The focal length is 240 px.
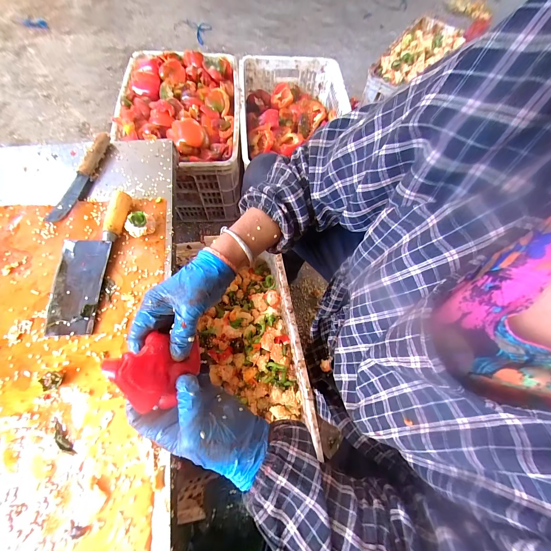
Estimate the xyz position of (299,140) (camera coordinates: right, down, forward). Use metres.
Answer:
(0.081, -0.461, 0.837)

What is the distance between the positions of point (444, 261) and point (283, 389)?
1.456 feet

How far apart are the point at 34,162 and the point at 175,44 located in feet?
4.794

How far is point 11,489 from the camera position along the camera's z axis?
1.073 feet

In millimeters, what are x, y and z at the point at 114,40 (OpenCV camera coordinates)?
(-890, -1298, 1351)

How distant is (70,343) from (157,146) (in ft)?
1.465

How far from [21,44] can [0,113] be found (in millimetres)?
534

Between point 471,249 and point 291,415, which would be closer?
point 471,249

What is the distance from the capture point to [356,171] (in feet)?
0.895

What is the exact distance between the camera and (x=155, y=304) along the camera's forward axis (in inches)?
10.64

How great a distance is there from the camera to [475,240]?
0.170 meters

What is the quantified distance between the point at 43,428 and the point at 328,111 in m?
1.177

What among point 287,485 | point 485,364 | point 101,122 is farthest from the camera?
point 101,122

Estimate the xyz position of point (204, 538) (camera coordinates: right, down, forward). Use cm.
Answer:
(-11.3, 42.1, 39.3)

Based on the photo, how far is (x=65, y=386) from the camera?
0.373 meters

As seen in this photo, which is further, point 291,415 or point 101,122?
point 101,122

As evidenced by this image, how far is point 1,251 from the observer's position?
0.452 metres

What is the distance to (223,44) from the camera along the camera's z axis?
56.41 inches

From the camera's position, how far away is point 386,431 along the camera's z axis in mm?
228

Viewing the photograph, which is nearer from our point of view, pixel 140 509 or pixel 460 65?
pixel 460 65

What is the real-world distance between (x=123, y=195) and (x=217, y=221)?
47.8 cm

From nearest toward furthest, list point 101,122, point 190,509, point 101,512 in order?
point 101,512, point 190,509, point 101,122

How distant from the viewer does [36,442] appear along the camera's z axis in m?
0.346
